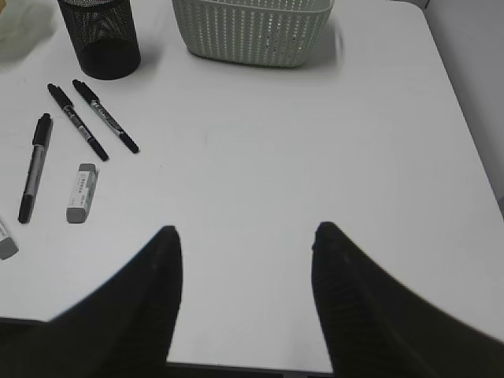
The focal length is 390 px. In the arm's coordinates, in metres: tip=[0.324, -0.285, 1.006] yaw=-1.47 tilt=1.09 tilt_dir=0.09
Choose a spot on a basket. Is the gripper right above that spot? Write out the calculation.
Basket: pixel (252, 32)
Going straight down, the gripper lands: below the image
Gap right in the image ≈ 0.013 m
Gap up in the image ≈ 0.365 m
Image right, in the arm's axes = (cos(yaw), sin(yaw)) = (cos(-1.47), sin(-1.47)) = (0.101, -0.995)
Image up, in the arm's axes = (-sin(yaw), cos(yaw)) = (0.995, 0.101)
Move = gap right × image right + gap up × image up = 0.013 × (0.101, -0.995) + 0.365 × (0.995, 0.101) = (0.364, 0.024) m
Target = tip + move = (0.324, -0.285) + (0.364, 0.024) = (0.688, -0.261) m
Distance to move = √(0.364² + 0.024²) = 0.365 m
Lined up (within 0.02 m)? 0.365 ≥ 0.02, so no
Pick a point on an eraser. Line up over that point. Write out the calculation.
Eraser: pixel (82, 193)
Going straight down, the gripper lands: below the image
Gap right in the image ≈ -0.150 m
Gap up in the image ≈ 0.161 m
Image right, in the arm's axes = (cos(yaw), sin(yaw)) = (cos(-1.47), sin(-1.47)) = (0.101, -0.995)
Image up, in the arm's axes = (-sin(yaw), cos(yaw)) = (0.995, 0.101)
Move = gap right × image right + gap up × image up = -0.150 × (0.101, -0.995) + 0.161 × (0.995, 0.101) = (0.145, 0.166) m
Target = tip + move = (0.324, -0.285) + (0.145, 0.166) = (0.469, -0.119) m
Distance to move = √(0.145² + 0.166²) = 0.220 m
Lined up before moving (within 0.02 m)? 0.220 ≥ 0.02, so no
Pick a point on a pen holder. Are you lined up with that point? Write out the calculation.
Pen holder: pixel (100, 35)
Going straight down, the gripper lands: below the image
Gap right in the image ≈ -0.159 m
Gap up in the image ≈ 0.341 m
Image right, in the arm's axes = (cos(yaw), sin(yaw)) = (cos(-1.47), sin(-1.47)) = (0.101, -0.995)
Image up, in the arm's axes = (-sin(yaw), cos(yaw)) = (0.995, 0.101)
Move = gap right × image right + gap up × image up = -0.159 × (0.101, -0.995) + 0.341 × (0.995, 0.101) = (0.323, 0.193) m
Target = tip + move = (0.324, -0.285) + (0.323, 0.193) = (0.647, -0.092) m
Distance to move = √(0.323² + 0.193²) = 0.376 m
Lined up (within 0.02 m)? 0.376 ≥ 0.02, so no
